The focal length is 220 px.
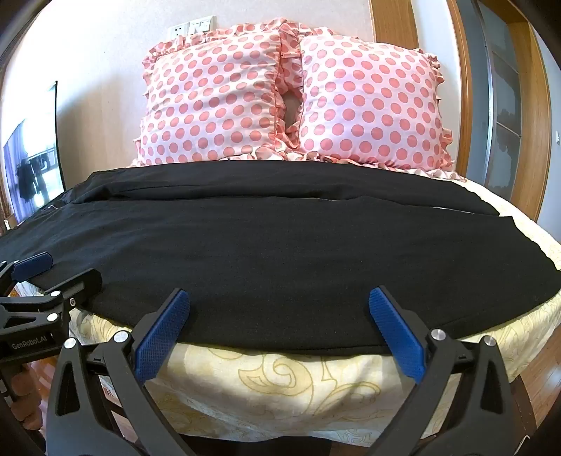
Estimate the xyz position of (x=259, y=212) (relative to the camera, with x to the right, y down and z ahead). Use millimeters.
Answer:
(-19, -15, 210)

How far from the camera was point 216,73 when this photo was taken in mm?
448

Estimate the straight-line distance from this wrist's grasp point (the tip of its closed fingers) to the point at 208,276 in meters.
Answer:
0.047

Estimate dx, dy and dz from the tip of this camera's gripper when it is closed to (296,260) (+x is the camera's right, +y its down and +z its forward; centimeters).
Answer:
(1.0, -1.5, 1.6)

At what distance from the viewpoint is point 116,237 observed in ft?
0.562

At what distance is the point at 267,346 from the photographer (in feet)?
0.285

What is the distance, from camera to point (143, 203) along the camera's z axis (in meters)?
0.242

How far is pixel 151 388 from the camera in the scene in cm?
7.4

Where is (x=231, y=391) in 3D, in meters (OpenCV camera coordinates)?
(-0.020, 0.069, 0.070)

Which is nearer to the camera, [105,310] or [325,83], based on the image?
[105,310]

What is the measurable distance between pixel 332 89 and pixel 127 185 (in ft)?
1.507

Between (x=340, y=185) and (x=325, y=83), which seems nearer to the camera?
(x=340, y=185)

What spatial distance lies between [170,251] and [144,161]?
0.546 meters

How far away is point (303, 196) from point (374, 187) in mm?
99

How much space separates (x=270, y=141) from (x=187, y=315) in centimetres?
46.3

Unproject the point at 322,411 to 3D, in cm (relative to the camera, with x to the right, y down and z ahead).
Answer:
(1.7, 7.6, 6.4)

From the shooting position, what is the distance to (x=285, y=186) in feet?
0.847

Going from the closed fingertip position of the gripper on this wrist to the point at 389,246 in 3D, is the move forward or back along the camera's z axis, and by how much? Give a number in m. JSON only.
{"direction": "forward", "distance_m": 0.026}

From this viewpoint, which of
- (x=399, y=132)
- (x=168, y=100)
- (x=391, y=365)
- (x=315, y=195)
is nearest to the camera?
(x=391, y=365)

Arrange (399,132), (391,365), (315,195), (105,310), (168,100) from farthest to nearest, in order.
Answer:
(168,100) → (399,132) → (315,195) → (105,310) → (391,365)

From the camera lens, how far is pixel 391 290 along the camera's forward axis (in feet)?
0.381

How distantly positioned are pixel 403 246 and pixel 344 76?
1.438 ft

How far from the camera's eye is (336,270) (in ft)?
0.440

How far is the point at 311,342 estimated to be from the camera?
0.290 ft

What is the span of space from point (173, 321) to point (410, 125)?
1.781 feet

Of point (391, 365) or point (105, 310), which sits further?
point (105, 310)

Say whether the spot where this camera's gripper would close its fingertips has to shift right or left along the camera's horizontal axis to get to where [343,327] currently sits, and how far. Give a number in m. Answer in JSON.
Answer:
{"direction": "right", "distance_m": 0.031}
